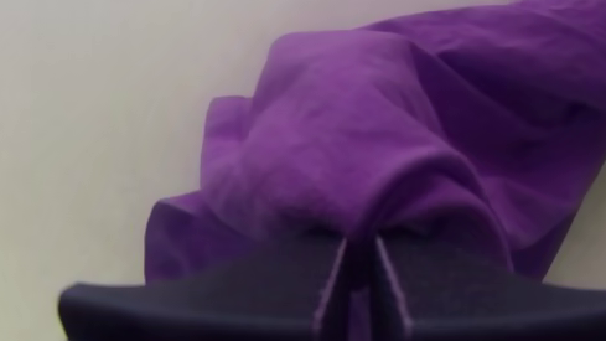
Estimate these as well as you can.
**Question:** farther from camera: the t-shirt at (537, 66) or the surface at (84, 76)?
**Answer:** The surface at (84, 76) is more distant.

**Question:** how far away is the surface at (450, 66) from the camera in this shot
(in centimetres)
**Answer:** 20.1 centimetres or so.

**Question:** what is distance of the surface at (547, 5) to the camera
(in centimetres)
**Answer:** Its depth is about 19.7 centimetres.

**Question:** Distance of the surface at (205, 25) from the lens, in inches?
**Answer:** 11.4 inches or so.

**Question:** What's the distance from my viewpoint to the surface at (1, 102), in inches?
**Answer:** 10.7 inches from the camera.

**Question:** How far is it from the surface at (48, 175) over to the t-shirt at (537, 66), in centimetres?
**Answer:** They're about 30.1 centimetres apart.

